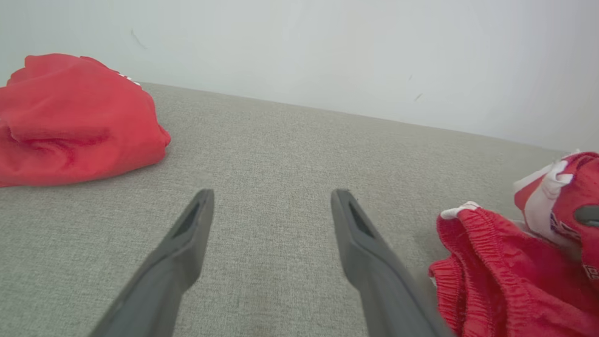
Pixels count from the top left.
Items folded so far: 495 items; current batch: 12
Say the depth of the garment seen at (524, 297). Give it in centimeters. Tell me briefly.
18 centimeters, roughly.

Along the viewing direction, how far away is the surface at (536, 99)? Give it in centimeters. Tell me briefly.
Roughly 63 centimeters.

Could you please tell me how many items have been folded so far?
So far, 495 items have been folded.

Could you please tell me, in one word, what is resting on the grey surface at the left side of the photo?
Cloth

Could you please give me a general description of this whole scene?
Crumpled red fabric lies at the left and right of a grey surface, with some white areas on the fabric at the right. A pale, plain background is visible behind the surface. Two dark gripper fingers reach in from the bottom, with nothing between them.

how far away is the surface at (366, 183) from the camera in this shot
Give it in centimeters. Tell me briefly.
Looks like 29 centimeters.

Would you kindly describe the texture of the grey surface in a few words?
Fine, grainy, woven-looking

